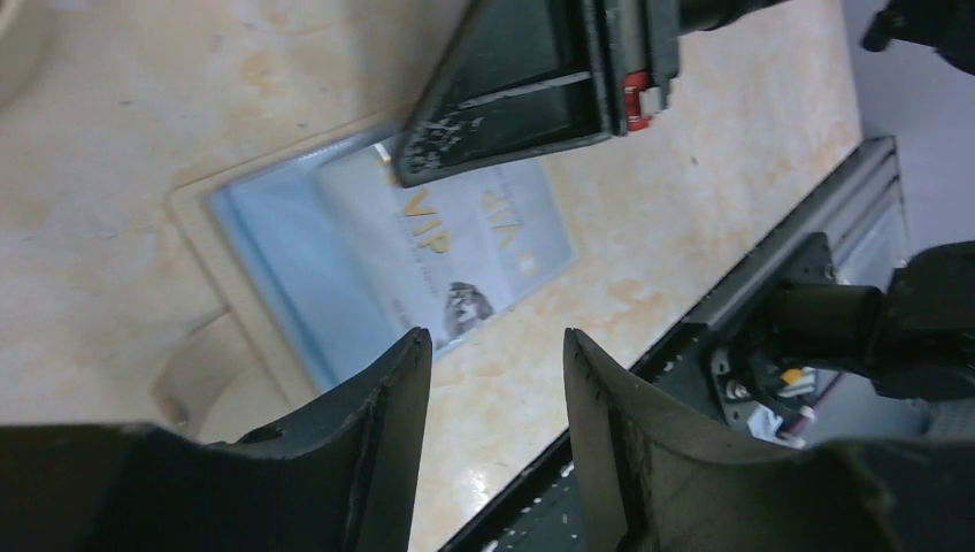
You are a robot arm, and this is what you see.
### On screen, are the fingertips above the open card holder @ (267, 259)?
No.

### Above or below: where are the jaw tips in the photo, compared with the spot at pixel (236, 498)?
Above.

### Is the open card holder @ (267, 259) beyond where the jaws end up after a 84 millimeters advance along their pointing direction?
No.

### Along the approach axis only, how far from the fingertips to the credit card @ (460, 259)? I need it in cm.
6.4 centimeters.

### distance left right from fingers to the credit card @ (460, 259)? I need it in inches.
Left 0.6 inches.

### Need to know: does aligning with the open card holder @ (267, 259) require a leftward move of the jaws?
Yes.

